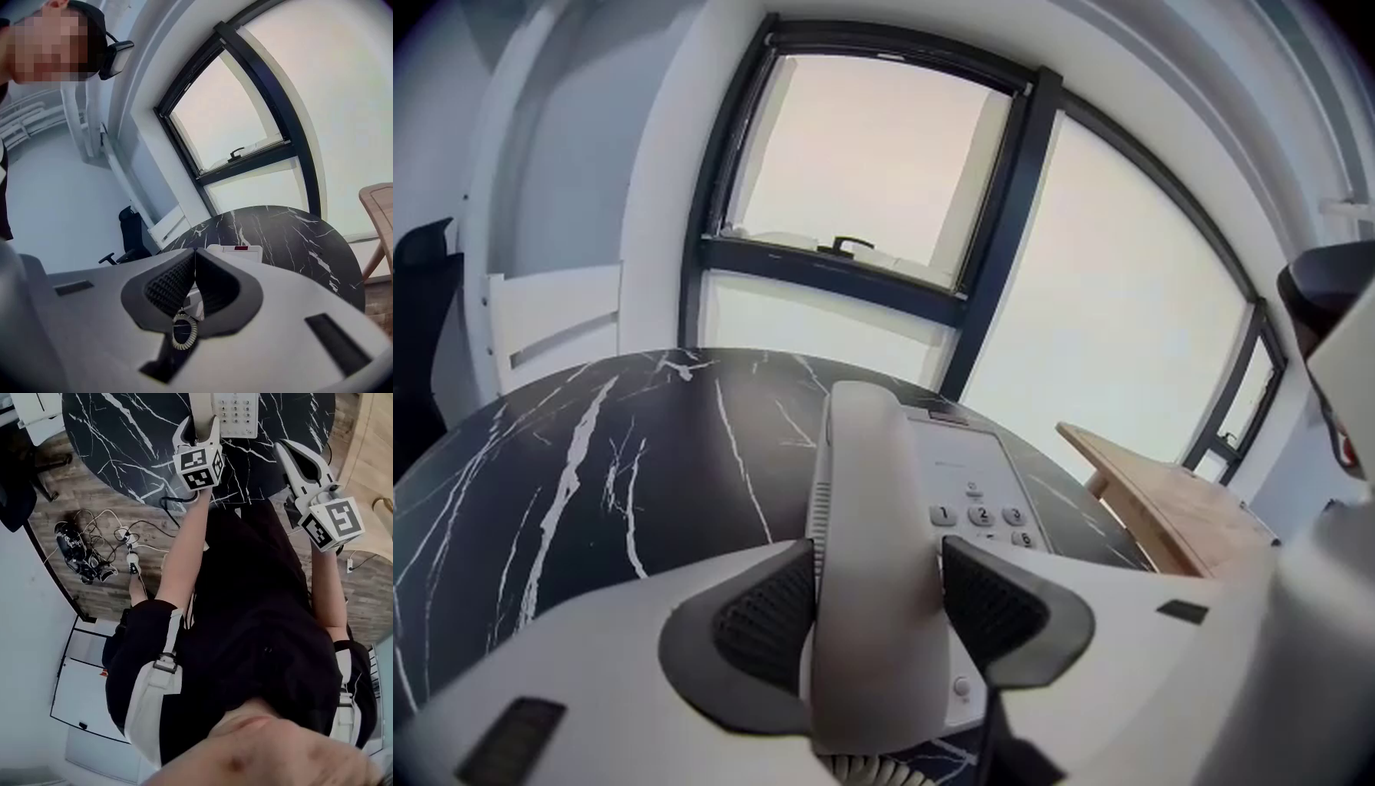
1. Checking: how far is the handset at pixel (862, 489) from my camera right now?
Looking through the camera, the handset at pixel (862, 489) is about 0.100 m away.
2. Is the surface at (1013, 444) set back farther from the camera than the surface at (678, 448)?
Yes
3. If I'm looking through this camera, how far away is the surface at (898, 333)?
The surface at (898, 333) has a depth from the camera of 0.848 m.
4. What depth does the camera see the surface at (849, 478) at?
The distance between the lens and the surface at (849, 478) is 0.101 m.
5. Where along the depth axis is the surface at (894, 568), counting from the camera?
The picture puts the surface at (894, 568) at a depth of 0.081 m.
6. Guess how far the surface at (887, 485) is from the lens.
The camera's distance to the surface at (887, 485) comes out to 0.103 m.
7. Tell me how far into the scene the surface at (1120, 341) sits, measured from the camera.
Relative to the camera, the surface at (1120, 341) sits at a depth of 0.815 m.
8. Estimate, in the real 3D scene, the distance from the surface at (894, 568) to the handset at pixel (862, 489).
The straight-line distance between the surface at (894, 568) and the handset at pixel (862, 489) is 0.033 m.
